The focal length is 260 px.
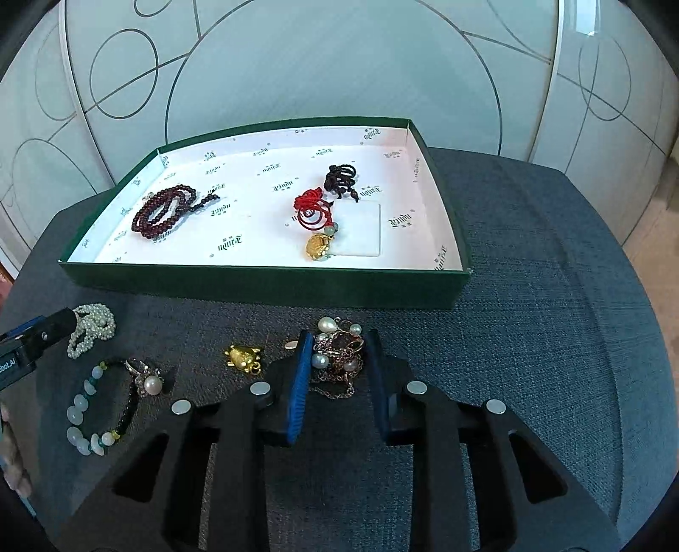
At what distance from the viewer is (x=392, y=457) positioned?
0.094 meters

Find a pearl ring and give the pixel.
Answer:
[147,380]

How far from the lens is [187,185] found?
0.243 meters

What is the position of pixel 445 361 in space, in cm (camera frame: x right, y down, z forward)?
(5.4, 4.5, 12.0)

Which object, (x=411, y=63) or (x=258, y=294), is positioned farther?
(x=411, y=63)

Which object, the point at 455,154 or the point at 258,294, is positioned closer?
the point at 258,294

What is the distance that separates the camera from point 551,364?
0.111 meters

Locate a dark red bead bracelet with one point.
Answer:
(164, 210)

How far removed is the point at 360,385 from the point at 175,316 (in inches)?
4.76

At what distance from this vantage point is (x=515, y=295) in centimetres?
14.3

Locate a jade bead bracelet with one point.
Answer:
[85,416]

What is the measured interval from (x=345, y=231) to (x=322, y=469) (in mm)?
146

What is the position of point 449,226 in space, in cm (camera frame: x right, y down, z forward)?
(6.6, -2.8, 14.5)

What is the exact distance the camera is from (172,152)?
0.884 ft

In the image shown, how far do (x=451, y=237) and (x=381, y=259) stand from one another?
46 millimetres

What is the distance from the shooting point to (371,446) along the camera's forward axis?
0.098 metres

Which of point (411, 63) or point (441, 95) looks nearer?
point (411, 63)

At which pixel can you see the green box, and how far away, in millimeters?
[263, 285], 129 millimeters

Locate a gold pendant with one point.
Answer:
(314,221)

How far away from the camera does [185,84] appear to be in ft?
0.746

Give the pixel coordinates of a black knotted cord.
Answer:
(340, 178)

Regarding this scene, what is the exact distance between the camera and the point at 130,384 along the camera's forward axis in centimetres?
10.9

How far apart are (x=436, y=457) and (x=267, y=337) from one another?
10.6 cm
